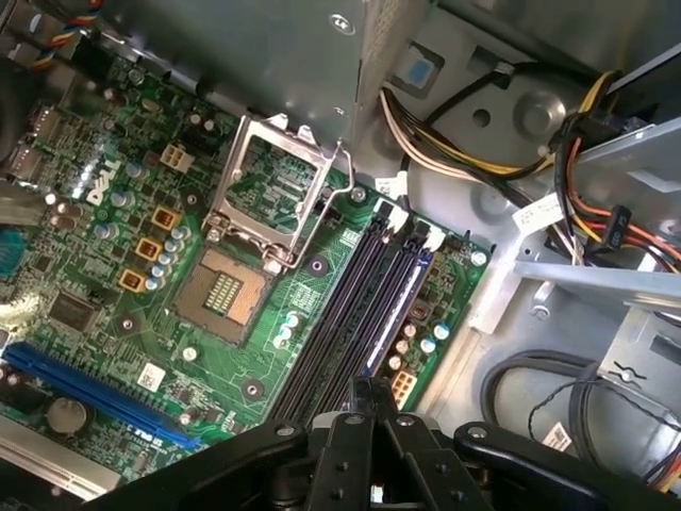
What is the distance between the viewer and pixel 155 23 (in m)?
0.166

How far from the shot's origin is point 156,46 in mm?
201

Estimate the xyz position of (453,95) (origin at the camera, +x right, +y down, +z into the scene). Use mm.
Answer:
(61, -90, 228)

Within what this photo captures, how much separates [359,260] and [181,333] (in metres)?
0.102

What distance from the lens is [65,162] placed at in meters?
0.220

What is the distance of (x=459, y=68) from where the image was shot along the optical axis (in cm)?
23.0

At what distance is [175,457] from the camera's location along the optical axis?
0.738ft

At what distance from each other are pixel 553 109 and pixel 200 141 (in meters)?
0.193

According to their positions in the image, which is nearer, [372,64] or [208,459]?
[208,459]

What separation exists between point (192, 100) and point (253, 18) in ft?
0.384

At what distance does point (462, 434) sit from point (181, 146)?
0.617 ft

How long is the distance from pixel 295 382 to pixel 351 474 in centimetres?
13.9

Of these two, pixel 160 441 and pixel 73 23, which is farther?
pixel 160 441

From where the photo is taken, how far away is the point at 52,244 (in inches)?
8.70

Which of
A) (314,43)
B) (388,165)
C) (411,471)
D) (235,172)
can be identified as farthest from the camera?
(388,165)

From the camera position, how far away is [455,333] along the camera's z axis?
234mm

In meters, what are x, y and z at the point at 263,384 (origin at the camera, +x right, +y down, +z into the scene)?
(-0.042, 0.066, 0.224)

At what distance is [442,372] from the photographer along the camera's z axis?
0.772ft

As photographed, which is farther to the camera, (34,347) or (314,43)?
(34,347)

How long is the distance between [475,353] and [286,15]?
199mm

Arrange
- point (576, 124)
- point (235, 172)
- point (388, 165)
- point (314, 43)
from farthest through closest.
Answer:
1. point (388, 165)
2. point (235, 172)
3. point (576, 124)
4. point (314, 43)

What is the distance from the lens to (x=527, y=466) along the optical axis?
9.3 cm

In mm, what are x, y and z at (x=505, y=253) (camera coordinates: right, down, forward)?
(91, -4, 232)
